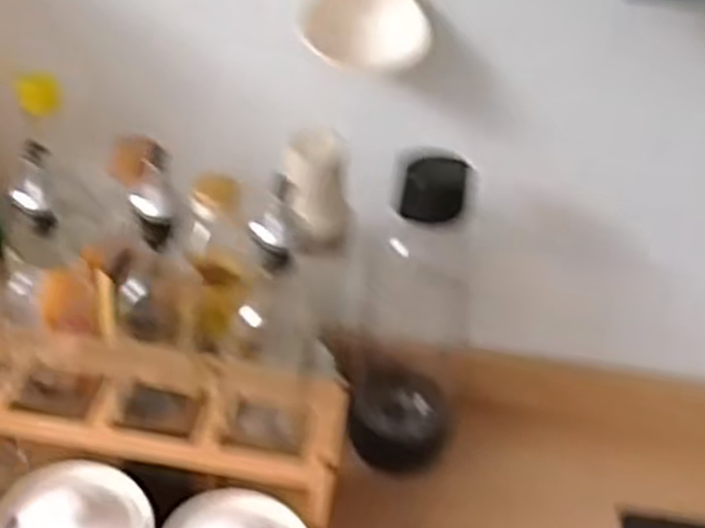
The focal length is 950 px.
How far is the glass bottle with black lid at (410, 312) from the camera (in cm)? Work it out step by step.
Endpoints: (435, 150), (390, 475)
Actual size: about 24.6 cm
Size in the image = sqrt((435 - 390)^2 + (475 - 150)^2) = 328 px
Depth = focal length * actual size / size in the image = 950 * 24.6 / 328 = 71.2 cm
